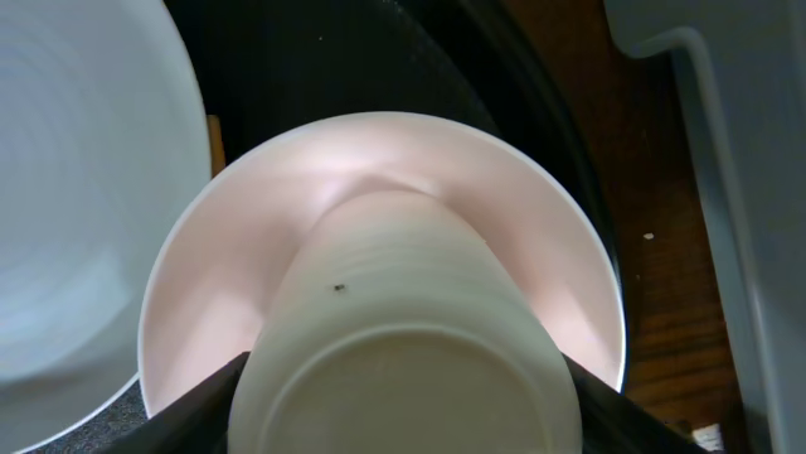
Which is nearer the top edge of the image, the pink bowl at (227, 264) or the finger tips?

The pink bowl at (227, 264) is nearer the top of the image than the finger tips.

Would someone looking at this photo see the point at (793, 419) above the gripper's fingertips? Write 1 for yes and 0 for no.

0.

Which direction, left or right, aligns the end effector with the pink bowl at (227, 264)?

Relative to my fingers, the pink bowl at (227, 264) is on my left.

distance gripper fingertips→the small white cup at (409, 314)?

The gap from the gripper tips to the small white cup at (409, 314) is around 3.6 centimetres.

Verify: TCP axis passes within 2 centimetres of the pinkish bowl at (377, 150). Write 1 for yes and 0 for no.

0

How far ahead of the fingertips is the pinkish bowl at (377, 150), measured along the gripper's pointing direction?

Counting only the direction the gripper points, the pinkish bowl at (377, 150) is ahead of the jaw tips by 3.5 centimetres.

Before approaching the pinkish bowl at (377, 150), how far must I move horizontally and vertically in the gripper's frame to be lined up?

In the gripper's frame, pointing the fingers straight at the pinkish bowl at (377, 150) calls for a shift of 0.6 centimetres left and 4.3 centimetres up.

